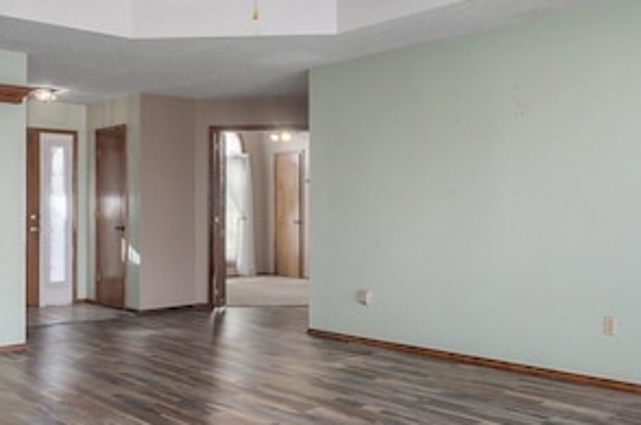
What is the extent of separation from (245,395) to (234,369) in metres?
0.76

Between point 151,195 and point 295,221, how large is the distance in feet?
15.2

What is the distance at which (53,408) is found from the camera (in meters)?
3.96

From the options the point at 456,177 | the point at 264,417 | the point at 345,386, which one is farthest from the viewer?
the point at 456,177

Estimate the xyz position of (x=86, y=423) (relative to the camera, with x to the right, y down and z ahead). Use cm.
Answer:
(-131, 118, 368)

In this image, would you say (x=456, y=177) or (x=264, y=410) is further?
(x=456, y=177)

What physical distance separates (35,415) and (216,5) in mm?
3270

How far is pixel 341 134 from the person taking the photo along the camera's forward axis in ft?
20.8

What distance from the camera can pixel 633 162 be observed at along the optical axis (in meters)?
4.53

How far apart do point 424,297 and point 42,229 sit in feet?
17.3

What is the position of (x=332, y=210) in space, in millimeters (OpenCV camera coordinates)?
(109, -25, 6442)

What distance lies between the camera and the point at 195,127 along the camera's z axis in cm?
839

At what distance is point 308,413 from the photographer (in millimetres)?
3952

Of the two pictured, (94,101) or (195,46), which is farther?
(94,101)

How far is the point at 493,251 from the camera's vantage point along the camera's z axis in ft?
17.1

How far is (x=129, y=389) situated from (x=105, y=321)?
3048 mm

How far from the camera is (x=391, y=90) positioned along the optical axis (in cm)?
593

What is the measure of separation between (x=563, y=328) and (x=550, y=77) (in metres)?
1.82

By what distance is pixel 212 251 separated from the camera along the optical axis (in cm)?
844

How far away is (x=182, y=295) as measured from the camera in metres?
8.25

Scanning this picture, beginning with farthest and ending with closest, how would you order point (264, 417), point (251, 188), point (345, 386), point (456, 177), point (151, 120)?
point (251, 188)
point (151, 120)
point (456, 177)
point (345, 386)
point (264, 417)

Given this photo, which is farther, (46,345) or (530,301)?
(46,345)

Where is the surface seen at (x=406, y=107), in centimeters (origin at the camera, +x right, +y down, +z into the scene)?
(74, -92, 582)
